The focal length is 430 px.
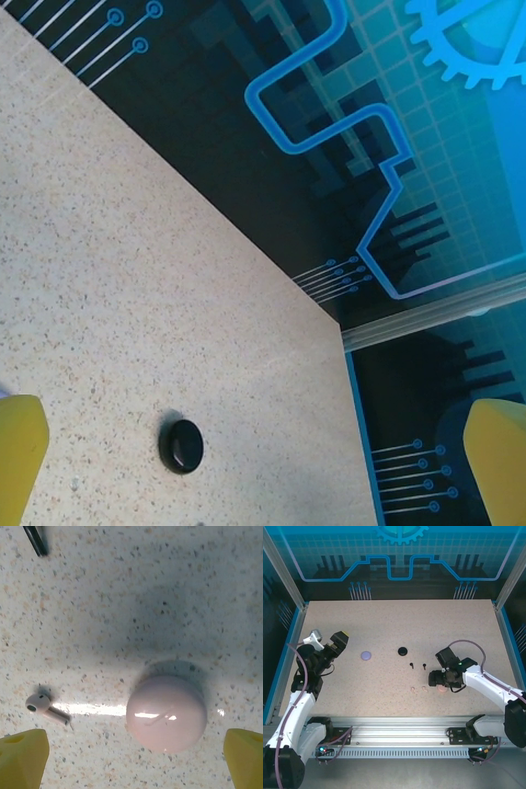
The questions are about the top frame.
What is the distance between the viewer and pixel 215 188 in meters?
0.650

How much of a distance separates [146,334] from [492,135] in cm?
54.5

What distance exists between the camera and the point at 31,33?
45.2 centimetres

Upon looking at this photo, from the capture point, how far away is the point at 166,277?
49.8cm

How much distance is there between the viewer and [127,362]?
39.7cm

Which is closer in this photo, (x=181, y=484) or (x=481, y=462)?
(x=481, y=462)

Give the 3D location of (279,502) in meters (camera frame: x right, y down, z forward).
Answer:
(0.021, 0.295, 0.524)

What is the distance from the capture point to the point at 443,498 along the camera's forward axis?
785mm

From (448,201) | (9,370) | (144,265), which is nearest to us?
(9,370)

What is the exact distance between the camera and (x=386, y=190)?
68.2cm

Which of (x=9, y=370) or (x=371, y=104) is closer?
(x=9, y=370)

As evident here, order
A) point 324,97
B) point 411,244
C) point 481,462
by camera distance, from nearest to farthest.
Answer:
point 481,462, point 324,97, point 411,244

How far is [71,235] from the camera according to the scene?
39.4 centimetres

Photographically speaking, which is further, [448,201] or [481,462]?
[448,201]

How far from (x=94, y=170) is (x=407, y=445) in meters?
0.781

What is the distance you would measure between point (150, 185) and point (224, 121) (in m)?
0.129

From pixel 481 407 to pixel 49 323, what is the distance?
0.334m

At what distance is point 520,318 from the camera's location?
0.868 metres

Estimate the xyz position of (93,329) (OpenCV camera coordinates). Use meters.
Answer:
(-0.152, 0.059, 0.376)

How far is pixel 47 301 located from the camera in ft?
1.132

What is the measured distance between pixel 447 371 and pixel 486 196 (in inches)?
15.04

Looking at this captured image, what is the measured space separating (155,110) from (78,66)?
0.100 meters

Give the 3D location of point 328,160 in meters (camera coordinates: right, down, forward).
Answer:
(0.095, -0.150, 0.627)
